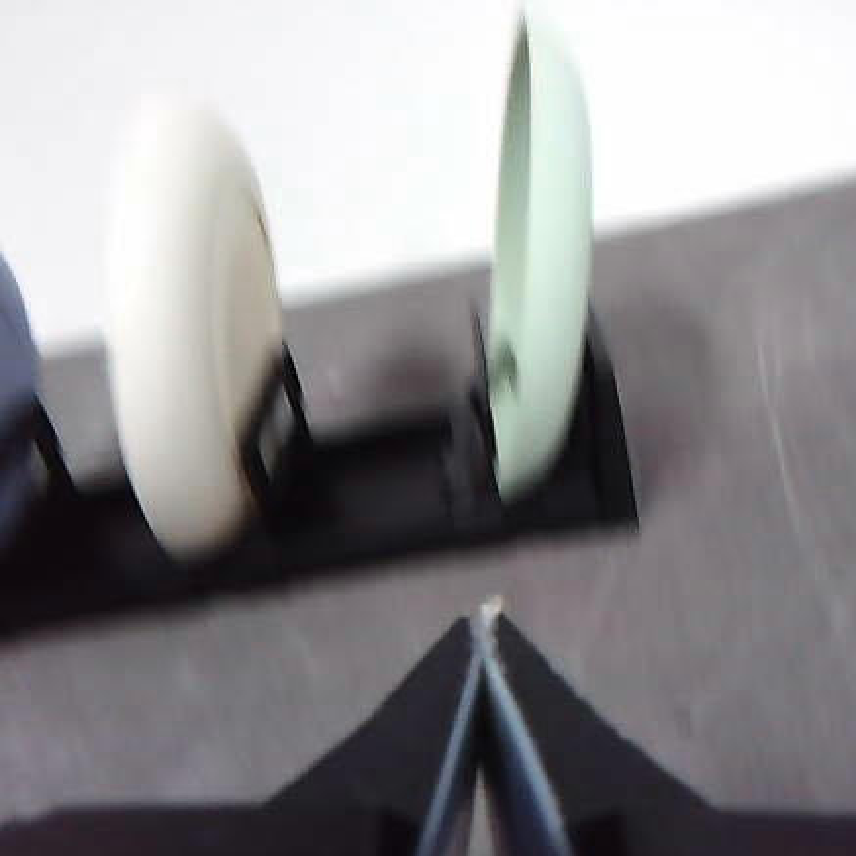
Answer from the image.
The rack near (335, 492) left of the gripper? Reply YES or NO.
YES
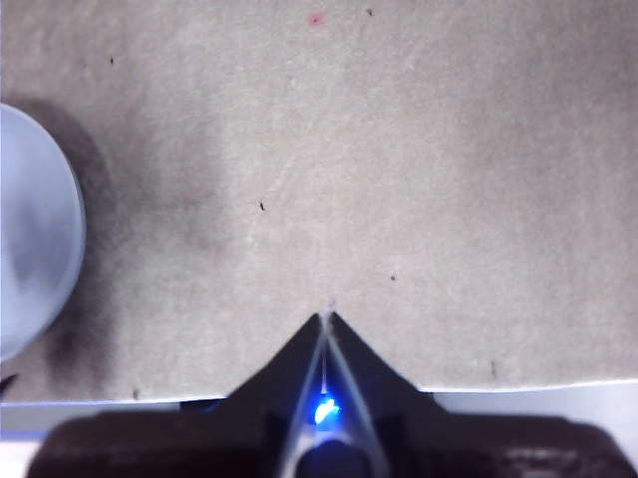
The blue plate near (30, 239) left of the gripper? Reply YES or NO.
YES
